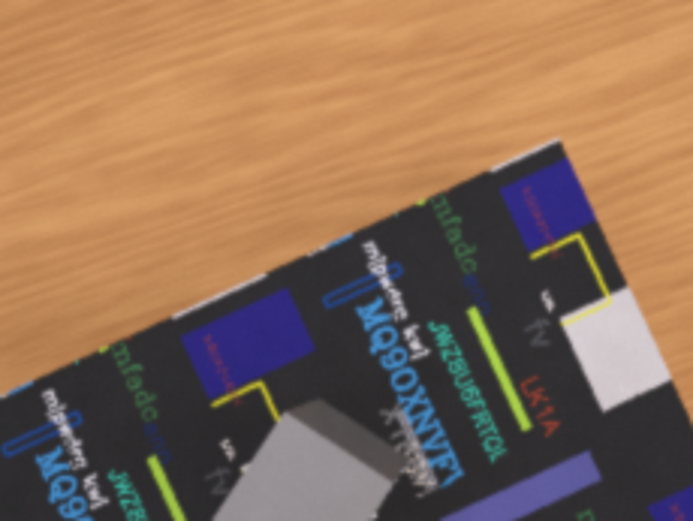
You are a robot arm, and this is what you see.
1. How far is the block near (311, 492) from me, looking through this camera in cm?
14.7 centimeters
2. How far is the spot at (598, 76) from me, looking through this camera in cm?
20.1 centimeters
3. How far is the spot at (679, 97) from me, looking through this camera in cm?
19.5 centimeters
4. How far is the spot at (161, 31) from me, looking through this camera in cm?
23.2 centimeters
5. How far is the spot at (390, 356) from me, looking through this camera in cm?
17.4 centimeters
